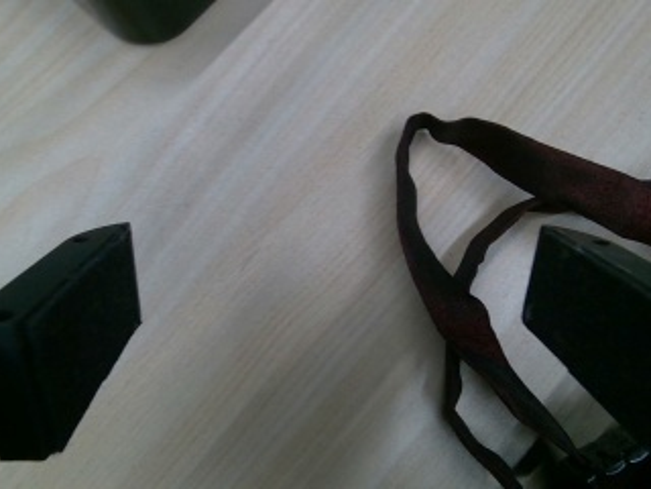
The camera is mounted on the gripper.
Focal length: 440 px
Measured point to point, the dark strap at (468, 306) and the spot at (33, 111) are 15.1 centimetres apart.
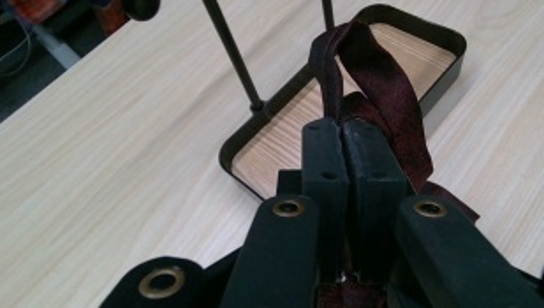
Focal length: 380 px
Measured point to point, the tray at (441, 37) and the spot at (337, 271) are 27.8 centimetres apart.
